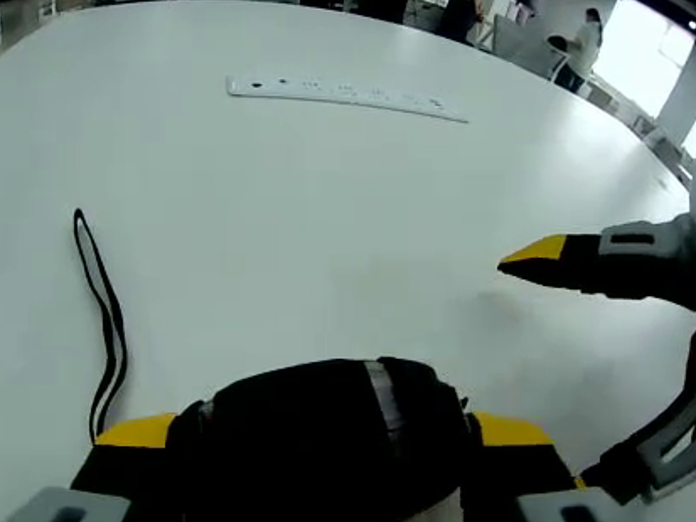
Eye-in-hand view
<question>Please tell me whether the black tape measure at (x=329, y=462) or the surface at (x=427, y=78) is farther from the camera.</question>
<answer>Looks like the surface at (x=427, y=78).</answer>
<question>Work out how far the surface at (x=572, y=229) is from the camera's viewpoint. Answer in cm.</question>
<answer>32.1 centimeters or so.</answer>
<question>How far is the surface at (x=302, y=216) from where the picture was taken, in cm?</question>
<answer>Estimated at 22.6 centimeters.</answer>
